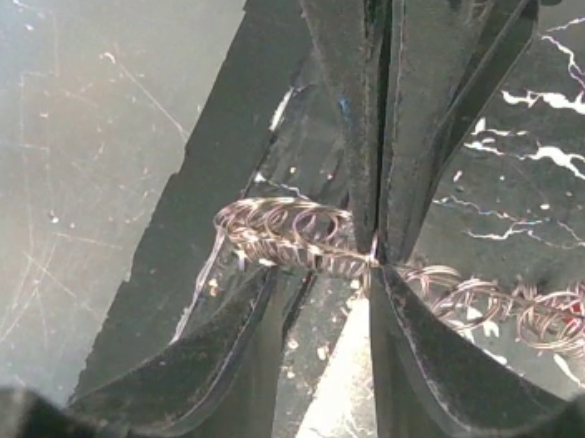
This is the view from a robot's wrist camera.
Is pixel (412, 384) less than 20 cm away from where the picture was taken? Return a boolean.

true

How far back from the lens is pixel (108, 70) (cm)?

48.6 cm

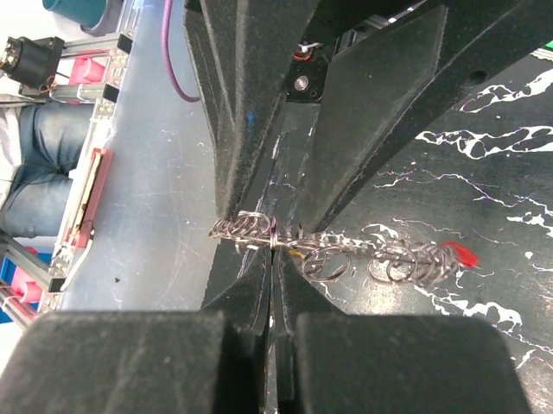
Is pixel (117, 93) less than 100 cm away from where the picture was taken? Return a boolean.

true

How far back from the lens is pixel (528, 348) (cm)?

28.2 cm

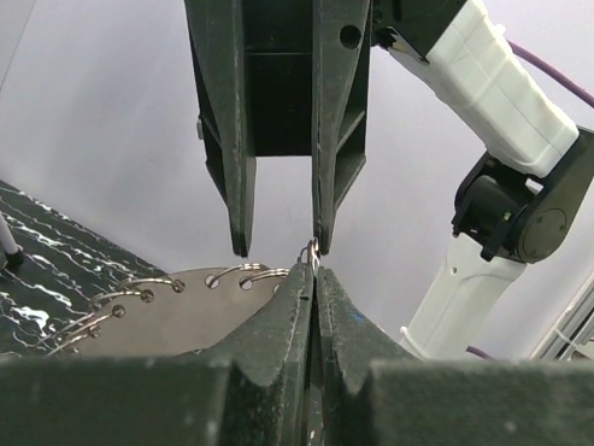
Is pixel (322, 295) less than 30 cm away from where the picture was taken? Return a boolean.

true

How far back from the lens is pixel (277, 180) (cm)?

79.2 cm

